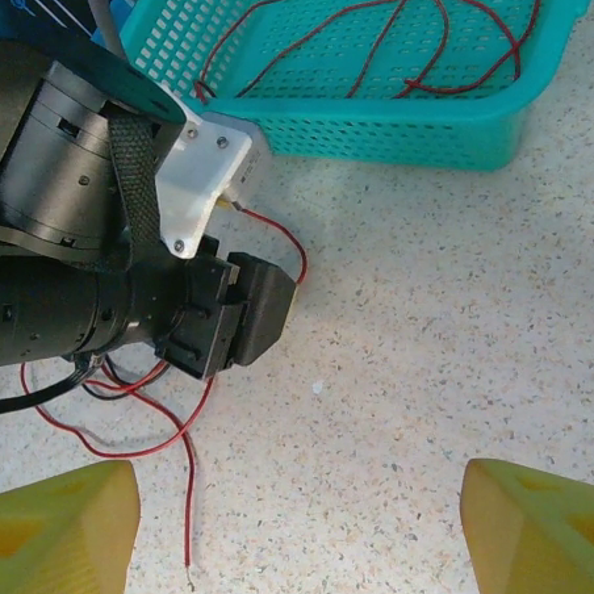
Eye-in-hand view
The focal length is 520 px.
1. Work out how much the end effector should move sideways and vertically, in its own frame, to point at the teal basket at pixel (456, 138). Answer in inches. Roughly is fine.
4 inches to the right; 1 inch up.
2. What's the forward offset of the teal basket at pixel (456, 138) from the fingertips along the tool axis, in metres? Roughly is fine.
0.23 metres.
